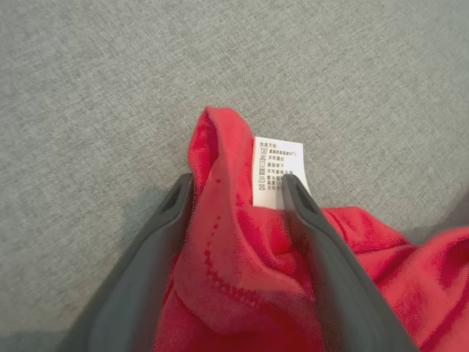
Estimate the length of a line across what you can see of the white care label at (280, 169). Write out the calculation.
True size ≈ 3.1 cm
Edge pixels: (280, 140), (280, 209)
Size in pixels = 209 - 140 = 69 px
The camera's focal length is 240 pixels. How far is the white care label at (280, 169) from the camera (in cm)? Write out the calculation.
Distance from the camera = focal length × true size / size in pixels = 240 × 3.1 / 69 = 10.8 cm
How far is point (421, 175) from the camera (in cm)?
13.0
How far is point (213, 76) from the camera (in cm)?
11.2
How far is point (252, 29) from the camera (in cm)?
12.4
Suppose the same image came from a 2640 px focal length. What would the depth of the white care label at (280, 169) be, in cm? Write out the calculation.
Distance from the camera = focal length × true size / size in pixels = 2640 × 3.1 / 69 = 118.6 cm
